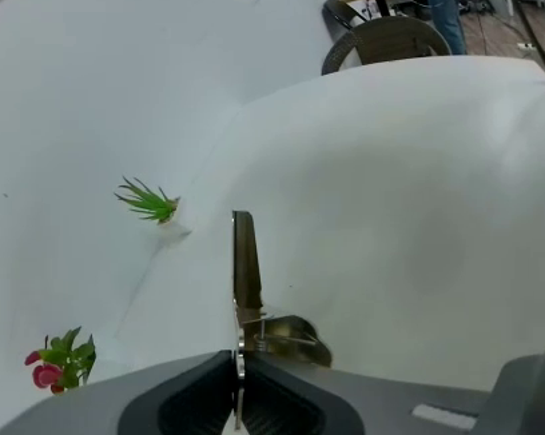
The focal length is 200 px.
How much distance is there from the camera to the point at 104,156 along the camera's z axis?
0.276 m

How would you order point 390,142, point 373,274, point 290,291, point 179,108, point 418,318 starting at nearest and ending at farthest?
point 418,318 → point 373,274 → point 290,291 → point 390,142 → point 179,108

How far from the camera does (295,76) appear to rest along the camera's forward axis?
2.352 feet

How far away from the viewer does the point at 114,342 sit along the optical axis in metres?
0.228

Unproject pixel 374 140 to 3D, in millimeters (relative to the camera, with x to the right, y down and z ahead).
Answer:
(123, -94, 237)

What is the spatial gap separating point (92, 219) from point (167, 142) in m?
0.208

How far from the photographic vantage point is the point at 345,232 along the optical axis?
193 mm

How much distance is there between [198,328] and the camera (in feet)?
0.681

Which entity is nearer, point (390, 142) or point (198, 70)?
point (390, 142)

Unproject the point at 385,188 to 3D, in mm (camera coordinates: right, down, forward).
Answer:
(113, -31, 198)

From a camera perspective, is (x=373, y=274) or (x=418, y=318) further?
(x=373, y=274)

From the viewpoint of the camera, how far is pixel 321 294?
0.171 m

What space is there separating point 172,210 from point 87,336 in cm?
29.8

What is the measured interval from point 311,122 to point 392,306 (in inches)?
11.09

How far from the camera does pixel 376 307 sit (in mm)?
144

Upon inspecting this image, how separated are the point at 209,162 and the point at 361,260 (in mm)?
370

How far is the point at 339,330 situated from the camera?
14.8cm

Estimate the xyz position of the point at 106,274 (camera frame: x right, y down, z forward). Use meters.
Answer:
(-0.297, 0.093, 0.276)

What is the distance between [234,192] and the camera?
0.315 metres

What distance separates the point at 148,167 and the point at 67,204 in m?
0.162

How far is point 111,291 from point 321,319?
36.4 centimetres

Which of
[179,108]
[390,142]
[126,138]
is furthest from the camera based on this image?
[179,108]
